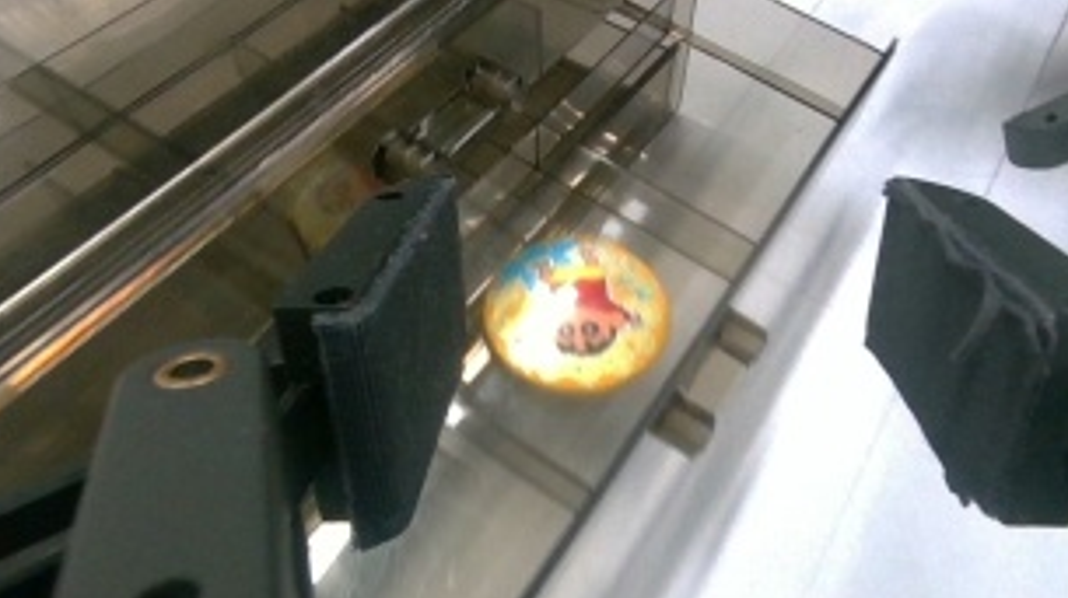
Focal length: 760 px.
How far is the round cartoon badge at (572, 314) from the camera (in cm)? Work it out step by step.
Real size ≈ 4.3 cm
Opposite edges: (484, 314), (667, 314)
Apparent size = 667 − 484 = 183 px
Depth = focal length × real size ÷ apparent size = 760 × 4.3 ÷ 183 = 17.9 cm
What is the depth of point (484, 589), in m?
0.18
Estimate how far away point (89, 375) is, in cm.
10.5
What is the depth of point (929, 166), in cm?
27.3
